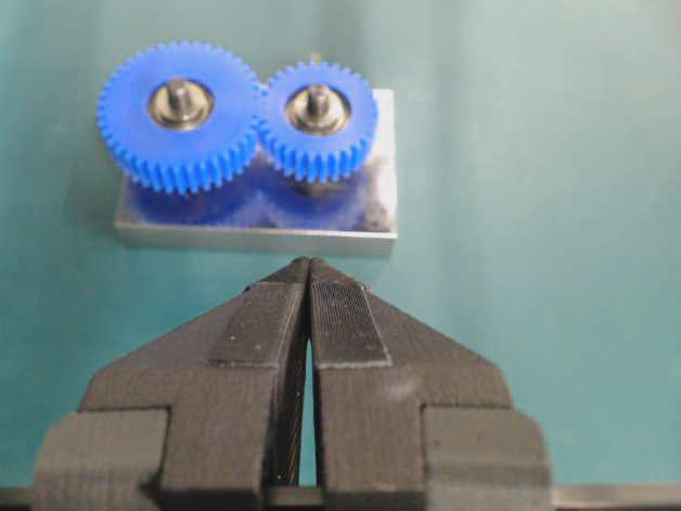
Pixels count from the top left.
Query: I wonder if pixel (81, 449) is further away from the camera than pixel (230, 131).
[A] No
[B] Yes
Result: A
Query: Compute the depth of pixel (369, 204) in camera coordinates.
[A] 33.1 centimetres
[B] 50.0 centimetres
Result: A
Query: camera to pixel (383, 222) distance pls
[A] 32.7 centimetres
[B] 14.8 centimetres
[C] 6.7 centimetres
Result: A
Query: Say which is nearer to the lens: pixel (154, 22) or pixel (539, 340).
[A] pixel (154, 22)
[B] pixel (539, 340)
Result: B
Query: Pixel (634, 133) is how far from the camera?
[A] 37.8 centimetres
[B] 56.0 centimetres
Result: A
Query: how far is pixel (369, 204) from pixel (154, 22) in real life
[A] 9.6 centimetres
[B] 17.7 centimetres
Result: B
